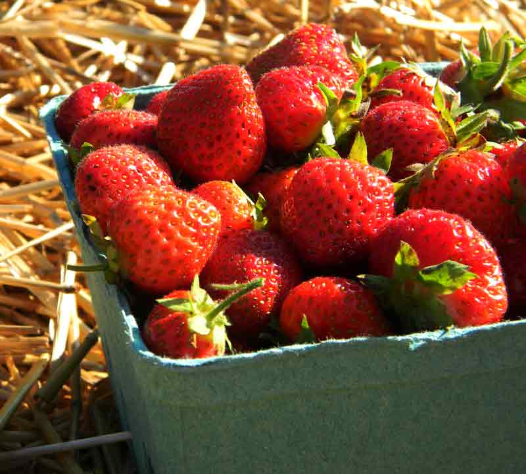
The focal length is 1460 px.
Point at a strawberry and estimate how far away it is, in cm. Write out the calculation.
Position in the image: (436, 271)
Endpoints: (373, 241), (506, 307)
Span in the image = √((506 - 373)² + (307 - 241)²) = 148 px
True span ≈ 4.2 cm
Depth = focal length · true span / span in the image = 1460 · 4.2 / 148 = 41.4 cm
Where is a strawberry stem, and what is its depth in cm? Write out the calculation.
Position in the image: (235, 296)
Endpoints: (206, 315), (263, 278)
Span in the image = √((263 - 206)² + (315 - 278)²) = 68 px
True span ≈ 1.9 cm
Depth = focal length · true span / span in the image = 1460 · 1.9 / 68 = 40.8 cm
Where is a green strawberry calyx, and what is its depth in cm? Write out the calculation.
Position in the image: (418, 289)
Endpoints: (361, 283), (476, 277)
Span in the image = √((476 - 361)² + (283 - 277)²) = 115 px
True span ≈ 3.2 cm
Depth = focal length · true span / span in the image = 1460 · 3.2 / 115 = 40.6 cm
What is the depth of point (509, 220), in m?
0.455
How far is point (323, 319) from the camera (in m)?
0.413
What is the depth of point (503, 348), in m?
0.402
